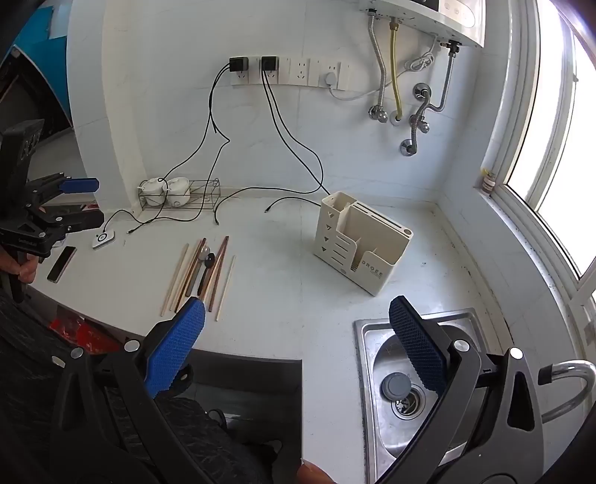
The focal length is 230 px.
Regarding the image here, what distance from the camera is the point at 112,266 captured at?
51.8cm

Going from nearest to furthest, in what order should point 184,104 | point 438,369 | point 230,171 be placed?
1. point 438,369
2. point 184,104
3. point 230,171

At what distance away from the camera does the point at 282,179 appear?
0.784 meters

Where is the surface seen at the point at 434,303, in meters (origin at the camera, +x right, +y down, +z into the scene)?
(0.365, 0.181, 0.508)

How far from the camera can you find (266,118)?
637 millimetres

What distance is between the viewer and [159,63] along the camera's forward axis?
47.1 centimetres

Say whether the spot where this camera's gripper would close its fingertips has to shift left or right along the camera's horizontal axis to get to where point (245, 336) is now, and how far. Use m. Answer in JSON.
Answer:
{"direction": "left", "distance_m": 0.106}

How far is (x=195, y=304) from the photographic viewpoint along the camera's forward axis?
0.323 ft

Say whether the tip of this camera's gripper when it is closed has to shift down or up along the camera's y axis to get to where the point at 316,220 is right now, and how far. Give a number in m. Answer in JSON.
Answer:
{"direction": "up", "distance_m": 0.083}

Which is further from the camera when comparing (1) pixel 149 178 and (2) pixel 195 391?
(2) pixel 195 391

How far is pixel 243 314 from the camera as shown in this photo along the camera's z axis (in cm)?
47.1

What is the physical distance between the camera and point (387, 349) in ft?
1.587

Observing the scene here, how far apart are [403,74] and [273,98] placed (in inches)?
16.14

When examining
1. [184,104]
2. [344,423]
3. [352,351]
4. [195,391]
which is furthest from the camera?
[195,391]

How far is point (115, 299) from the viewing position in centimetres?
44.3

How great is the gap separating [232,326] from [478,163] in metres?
0.866

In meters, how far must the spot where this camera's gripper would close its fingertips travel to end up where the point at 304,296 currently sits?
0.404

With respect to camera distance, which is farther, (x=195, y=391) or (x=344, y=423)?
(x=195, y=391)

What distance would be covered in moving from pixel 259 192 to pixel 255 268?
1.110ft

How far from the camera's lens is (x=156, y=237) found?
0.628 m

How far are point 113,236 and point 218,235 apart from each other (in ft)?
1.291

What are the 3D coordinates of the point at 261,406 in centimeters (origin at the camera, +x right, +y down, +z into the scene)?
(-17.4, 86.2, 90.9)

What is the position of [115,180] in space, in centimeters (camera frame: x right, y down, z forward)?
(-62.3, -19.0, 59.3)

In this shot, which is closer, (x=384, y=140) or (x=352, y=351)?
(x=352, y=351)

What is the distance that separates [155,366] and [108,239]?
0.781 meters

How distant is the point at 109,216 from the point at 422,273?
1099mm

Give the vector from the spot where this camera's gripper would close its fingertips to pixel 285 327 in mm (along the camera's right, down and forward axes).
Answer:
(-24, 158, 325)
